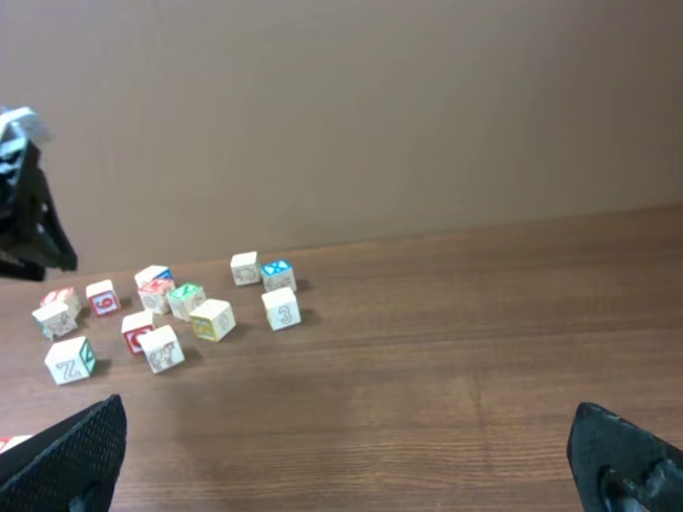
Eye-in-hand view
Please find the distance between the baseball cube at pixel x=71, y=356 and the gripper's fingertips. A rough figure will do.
Around 43 centimetres, I'd say.
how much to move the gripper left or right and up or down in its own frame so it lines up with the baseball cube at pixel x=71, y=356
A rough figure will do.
The gripper should go 26 centimetres left and 19 centimetres down.
